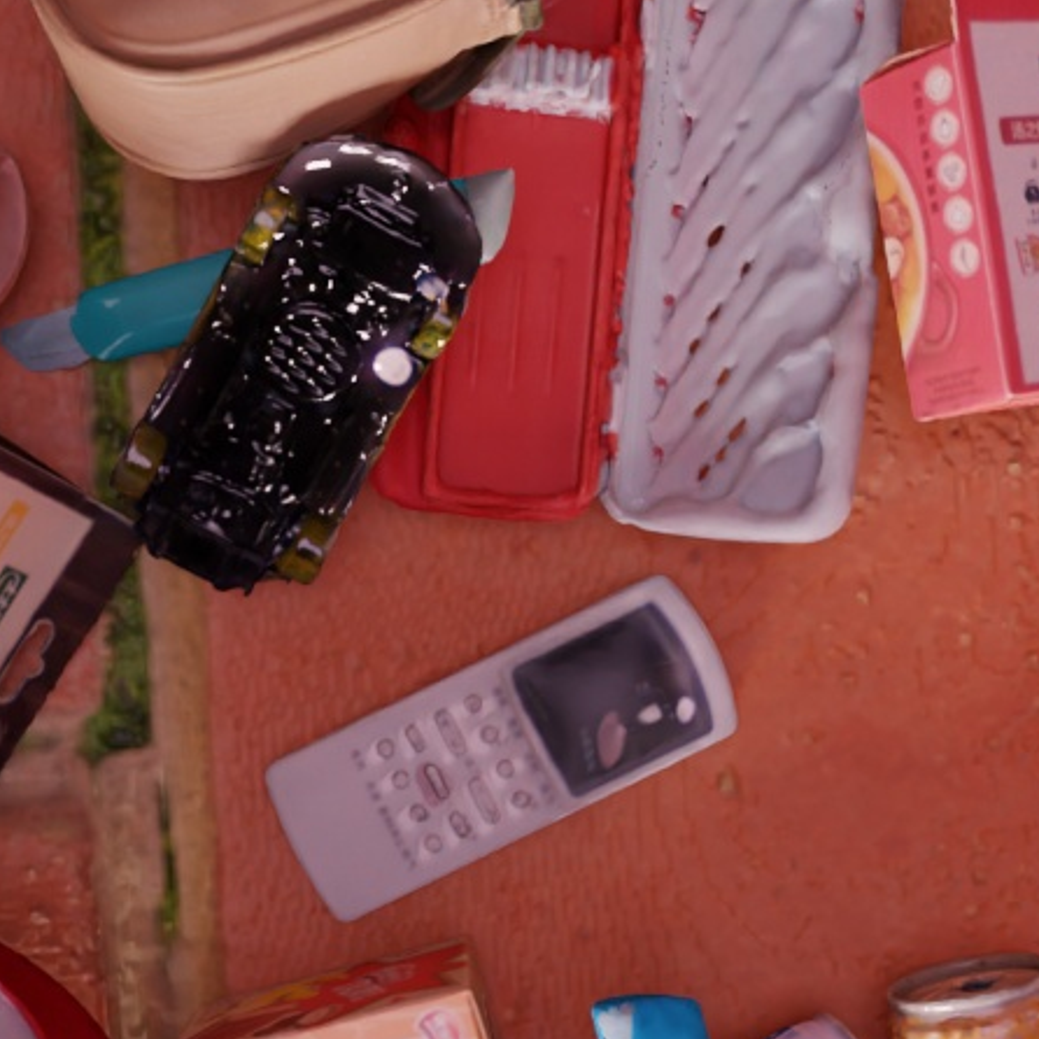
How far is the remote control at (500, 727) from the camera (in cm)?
68.4
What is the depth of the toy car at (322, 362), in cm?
63.7
